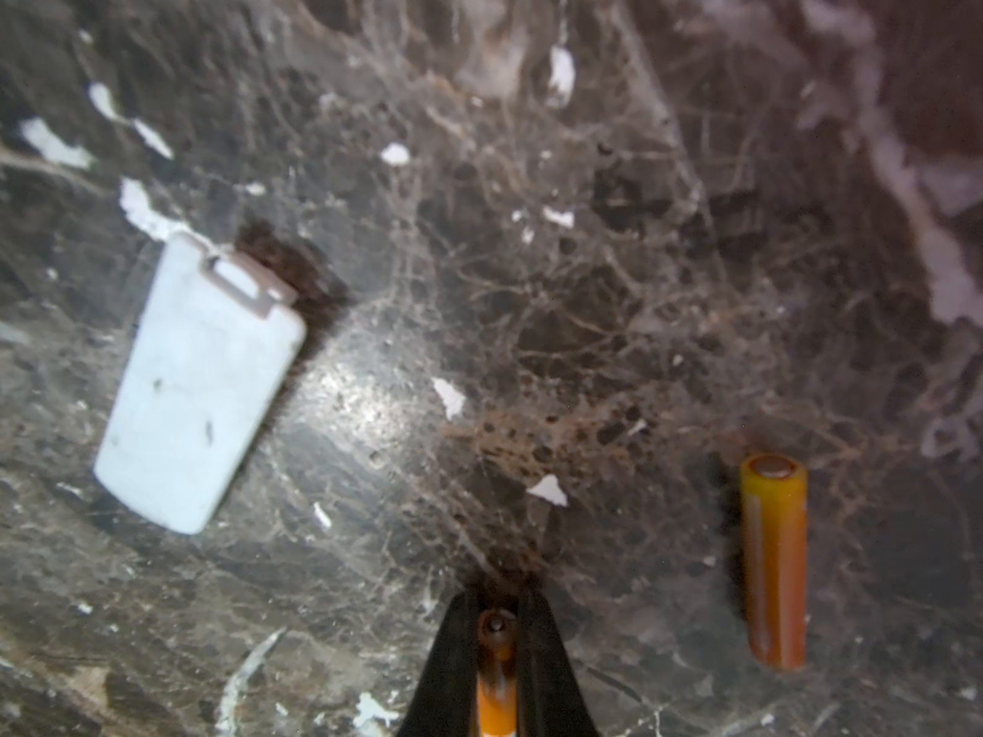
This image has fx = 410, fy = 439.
Centering the tool tip on the orange battery located at <774, 479> calls for a sideways translation of 0.052 meters to the right.
